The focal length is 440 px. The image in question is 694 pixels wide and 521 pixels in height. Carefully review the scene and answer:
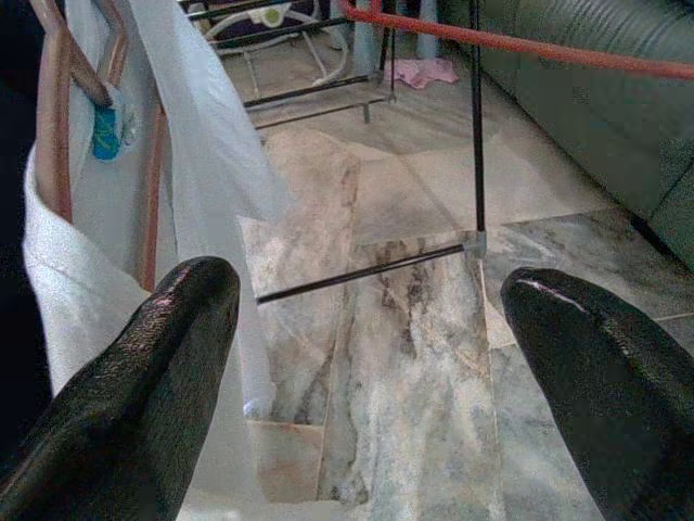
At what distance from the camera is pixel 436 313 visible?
36.57 inches

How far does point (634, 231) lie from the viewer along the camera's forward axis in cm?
101.9

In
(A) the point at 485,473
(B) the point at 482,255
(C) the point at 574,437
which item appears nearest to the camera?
(C) the point at 574,437

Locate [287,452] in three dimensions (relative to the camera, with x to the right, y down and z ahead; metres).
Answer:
(-0.113, 0.341, 0.789)

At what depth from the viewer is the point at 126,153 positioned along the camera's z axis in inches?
8.02

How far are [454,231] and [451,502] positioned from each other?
571mm

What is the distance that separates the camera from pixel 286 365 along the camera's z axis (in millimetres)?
889

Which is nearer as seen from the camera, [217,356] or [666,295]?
[217,356]

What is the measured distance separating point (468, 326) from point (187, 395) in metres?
0.883

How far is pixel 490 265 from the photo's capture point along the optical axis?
0.986 m

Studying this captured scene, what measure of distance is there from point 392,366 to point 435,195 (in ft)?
1.540

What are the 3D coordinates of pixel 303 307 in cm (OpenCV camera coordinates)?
(-10.5, 10.2, 96.2)

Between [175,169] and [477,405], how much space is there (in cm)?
72.0

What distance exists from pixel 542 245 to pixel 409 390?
18.24 inches

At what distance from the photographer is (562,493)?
713 millimetres

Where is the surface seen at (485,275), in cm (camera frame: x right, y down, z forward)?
(29.4, 3.2, 97.3)

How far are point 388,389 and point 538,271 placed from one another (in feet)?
2.583

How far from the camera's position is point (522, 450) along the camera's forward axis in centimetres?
75.8

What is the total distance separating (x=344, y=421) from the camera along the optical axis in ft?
2.672

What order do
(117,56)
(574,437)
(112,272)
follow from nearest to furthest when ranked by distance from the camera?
1. (574,437)
2. (112,272)
3. (117,56)

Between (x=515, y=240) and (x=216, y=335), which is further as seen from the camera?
(x=515, y=240)

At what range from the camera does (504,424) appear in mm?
787
